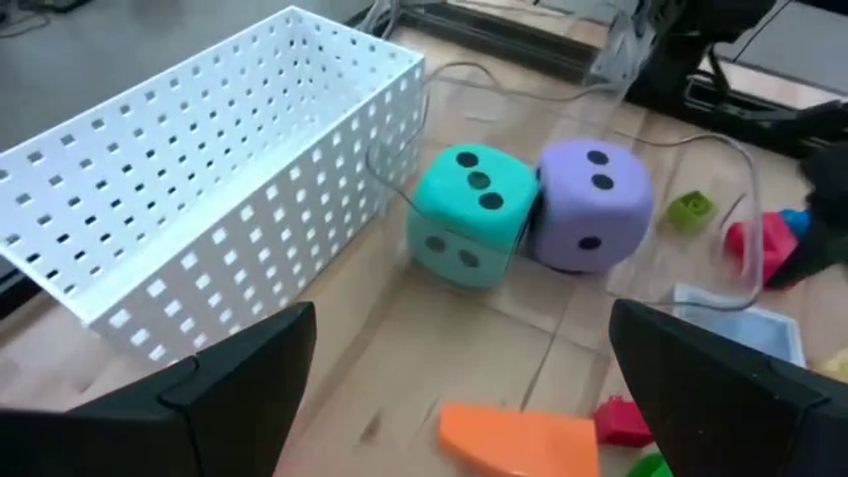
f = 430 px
If you reflected this image in a mirror held along its bottom edge, would the reflection show the small red block at (623, 429) to the left or right of the teal die at (478, 187)?
right
If the image is rotated 180 degrees, which side of the teal die at (478, 187) does the small red block at (623, 429) end up on: left or right?
left
